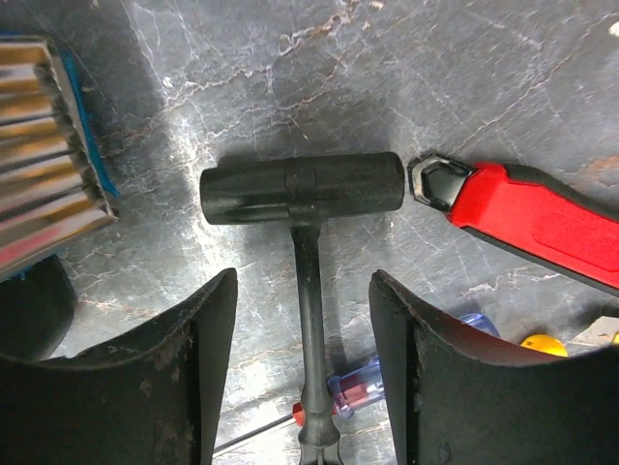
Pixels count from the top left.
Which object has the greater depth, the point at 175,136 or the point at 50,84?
The point at 175,136.
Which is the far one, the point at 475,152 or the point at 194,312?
The point at 475,152.
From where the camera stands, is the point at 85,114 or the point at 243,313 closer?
The point at 85,114.
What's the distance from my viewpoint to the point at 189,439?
8.7 cm.
